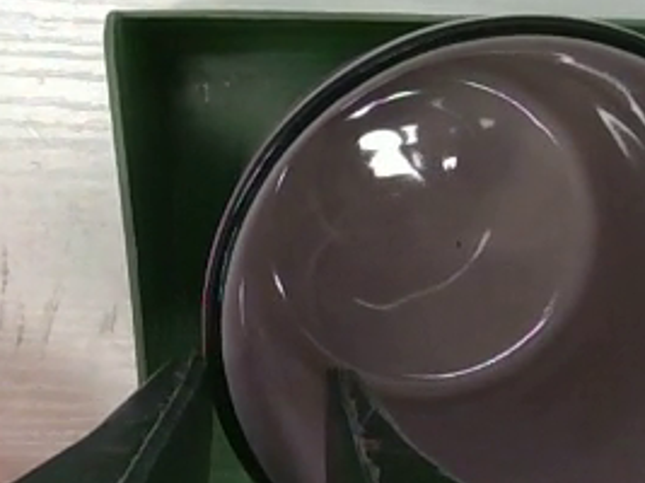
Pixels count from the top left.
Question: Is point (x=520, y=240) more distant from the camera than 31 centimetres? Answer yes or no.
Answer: No

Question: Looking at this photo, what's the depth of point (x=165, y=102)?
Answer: 20.8 centimetres

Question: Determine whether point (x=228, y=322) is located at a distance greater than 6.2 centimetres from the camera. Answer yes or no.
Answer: Yes

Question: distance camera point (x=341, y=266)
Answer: 18.6 centimetres

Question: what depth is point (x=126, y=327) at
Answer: 22.5 centimetres

